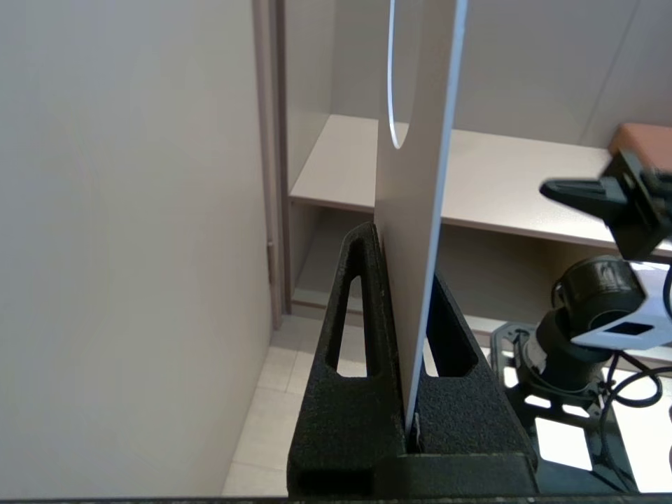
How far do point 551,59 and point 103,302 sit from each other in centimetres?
116.6

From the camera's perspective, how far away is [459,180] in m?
1.11

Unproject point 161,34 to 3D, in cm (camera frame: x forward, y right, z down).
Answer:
(48.2, -18.6, -23.1)

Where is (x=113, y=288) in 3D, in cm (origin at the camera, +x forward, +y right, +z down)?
(47.3, -23.3, 3.8)

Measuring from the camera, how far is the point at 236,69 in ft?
2.31

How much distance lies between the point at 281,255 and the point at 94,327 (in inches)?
26.38

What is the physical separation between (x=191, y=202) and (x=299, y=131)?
0.48 metres

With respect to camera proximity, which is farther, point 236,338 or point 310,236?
point 310,236

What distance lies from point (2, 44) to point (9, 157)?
74 mm

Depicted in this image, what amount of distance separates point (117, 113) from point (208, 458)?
0.64 m

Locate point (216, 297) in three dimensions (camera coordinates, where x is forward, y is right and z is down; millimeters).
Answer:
(765, -202, 77)

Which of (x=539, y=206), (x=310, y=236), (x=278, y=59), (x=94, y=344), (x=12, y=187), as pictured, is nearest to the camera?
(x=12, y=187)

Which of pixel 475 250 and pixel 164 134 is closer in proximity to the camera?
pixel 164 134

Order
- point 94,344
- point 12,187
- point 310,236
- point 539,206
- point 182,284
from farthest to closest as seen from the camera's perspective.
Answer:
point 310,236, point 539,206, point 182,284, point 94,344, point 12,187

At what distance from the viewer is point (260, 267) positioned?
3.235ft

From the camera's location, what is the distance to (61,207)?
0.39 meters

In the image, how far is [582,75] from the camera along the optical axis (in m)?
1.15

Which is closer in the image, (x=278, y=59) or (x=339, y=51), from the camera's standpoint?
(x=278, y=59)

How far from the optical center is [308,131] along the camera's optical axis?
1.12 metres

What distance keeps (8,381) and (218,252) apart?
40.5 centimetres

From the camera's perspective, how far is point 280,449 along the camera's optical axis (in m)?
0.98

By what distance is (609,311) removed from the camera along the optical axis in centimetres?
42.1

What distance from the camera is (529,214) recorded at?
40.45 inches
